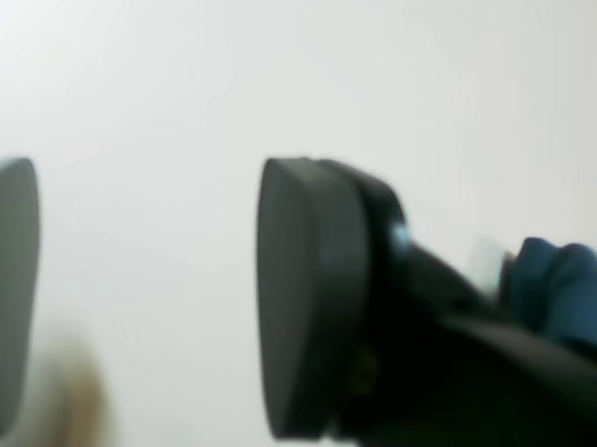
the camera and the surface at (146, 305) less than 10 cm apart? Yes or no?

No

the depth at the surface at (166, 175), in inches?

The estimated depth of the surface at (166, 175) from the camera is 6.7 in.

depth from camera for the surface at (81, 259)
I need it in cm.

Relative to the camera, the surface at (81, 259) sits at a depth of 15.4 cm.

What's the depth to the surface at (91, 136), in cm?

Seen from the camera, the surface at (91, 136) lies at a depth of 15.8 cm.

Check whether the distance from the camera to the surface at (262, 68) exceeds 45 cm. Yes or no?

No

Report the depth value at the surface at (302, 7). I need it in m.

From the lens, the surface at (302, 7) is about 0.207 m away.

